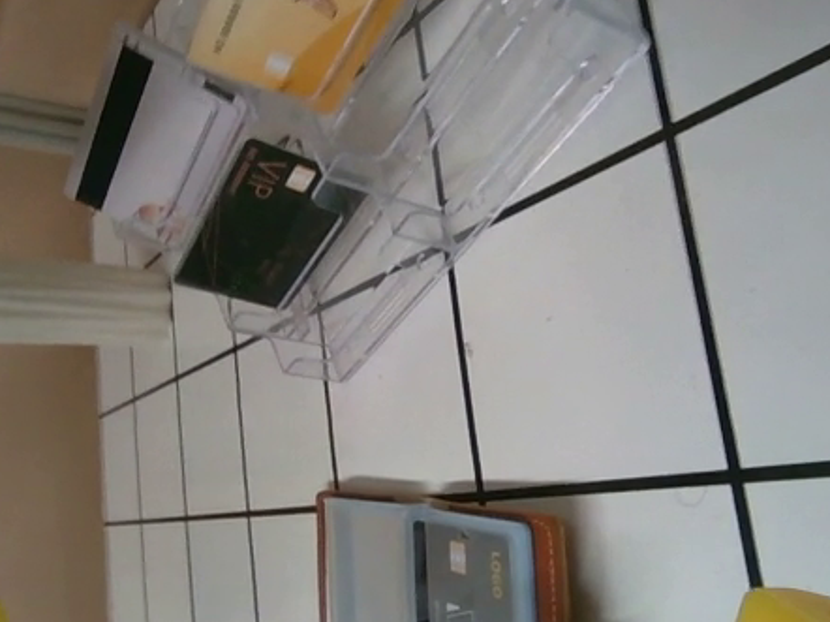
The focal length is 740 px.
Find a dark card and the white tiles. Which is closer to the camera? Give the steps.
Dark card: pixel (271, 226), depth ≈ 30.7 cm
White tiles: pixel (825, 277), depth ≈ 18.0 cm
Compare the depths: 18.0 < 30.7
Closer to the camera: white tiles
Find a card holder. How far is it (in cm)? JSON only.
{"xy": [556, 587], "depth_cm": 23.2}
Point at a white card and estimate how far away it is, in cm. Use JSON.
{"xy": [158, 147], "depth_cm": 30.9}
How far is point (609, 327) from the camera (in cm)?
23.2
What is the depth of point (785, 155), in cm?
18.8
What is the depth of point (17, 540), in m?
0.70
